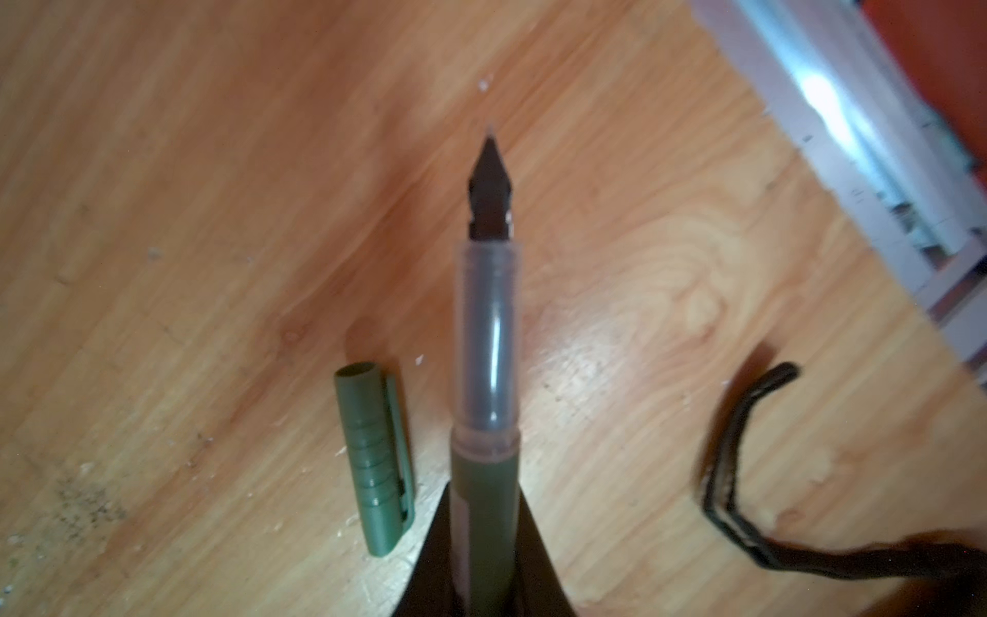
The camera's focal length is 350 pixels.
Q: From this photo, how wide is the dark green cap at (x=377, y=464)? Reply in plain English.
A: In reality, the dark green cap at (x=377, y=464) is 18 mm wide.
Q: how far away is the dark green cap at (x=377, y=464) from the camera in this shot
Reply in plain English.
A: The depth of the dark green cap at (x=377, y=464) is 105 mm.
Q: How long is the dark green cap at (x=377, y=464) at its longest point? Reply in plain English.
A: Taking its longest dimension, the dark green cap at (x=377, y=464) measures about 57 mm.
